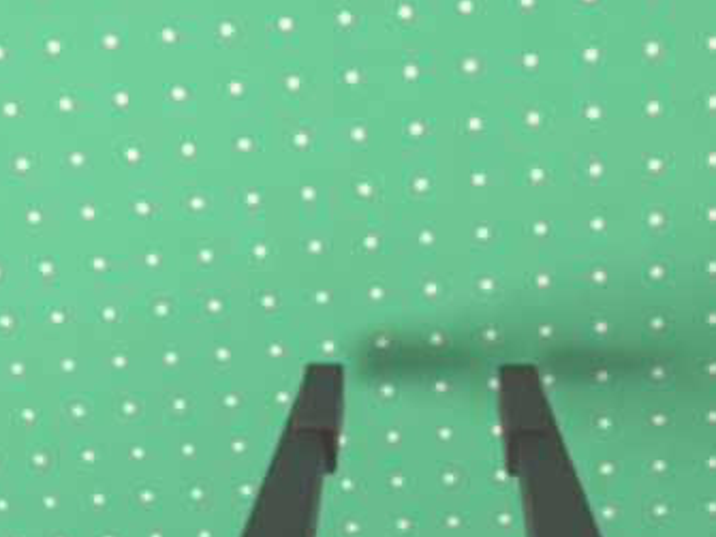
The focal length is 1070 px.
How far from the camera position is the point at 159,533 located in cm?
17.8

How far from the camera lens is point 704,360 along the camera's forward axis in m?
0.160

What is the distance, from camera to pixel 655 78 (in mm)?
144

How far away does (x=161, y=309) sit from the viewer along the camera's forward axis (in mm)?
162

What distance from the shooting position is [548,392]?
0.163m

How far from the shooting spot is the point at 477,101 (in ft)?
0.481

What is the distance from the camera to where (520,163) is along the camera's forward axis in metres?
0.150

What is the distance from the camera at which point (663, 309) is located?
15.7cm
